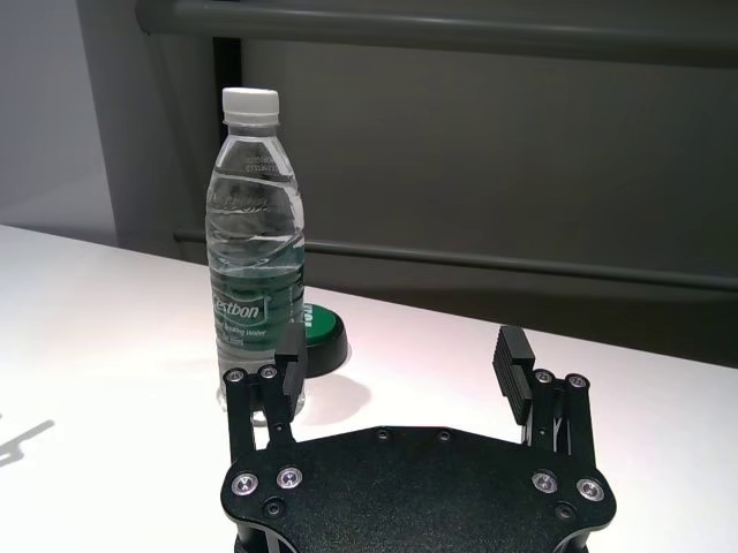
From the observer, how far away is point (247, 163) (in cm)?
25.6

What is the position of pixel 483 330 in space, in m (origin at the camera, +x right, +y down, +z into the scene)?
(0.116, 0.050, 0.469)

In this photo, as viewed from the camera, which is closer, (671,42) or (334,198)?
(671,42)

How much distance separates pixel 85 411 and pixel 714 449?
17.88 inches

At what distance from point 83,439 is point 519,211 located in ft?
2.552

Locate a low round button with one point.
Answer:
(321,330)

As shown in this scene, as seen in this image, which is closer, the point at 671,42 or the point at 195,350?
the point at 195,350

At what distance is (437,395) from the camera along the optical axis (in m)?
0.367

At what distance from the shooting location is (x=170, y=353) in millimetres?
399

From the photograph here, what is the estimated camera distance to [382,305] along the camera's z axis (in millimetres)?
504

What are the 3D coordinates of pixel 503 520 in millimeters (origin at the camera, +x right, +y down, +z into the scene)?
(28, 51, 96)

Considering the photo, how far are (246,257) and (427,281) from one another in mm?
731

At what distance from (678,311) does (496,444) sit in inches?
38.45

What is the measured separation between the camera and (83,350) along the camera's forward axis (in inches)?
15.48

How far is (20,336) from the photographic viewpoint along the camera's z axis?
40.7 cm

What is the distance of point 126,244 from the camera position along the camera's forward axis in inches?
25.59

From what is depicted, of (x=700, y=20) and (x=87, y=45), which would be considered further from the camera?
(x=700, y=20)

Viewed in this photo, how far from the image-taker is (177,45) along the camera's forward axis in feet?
2.372
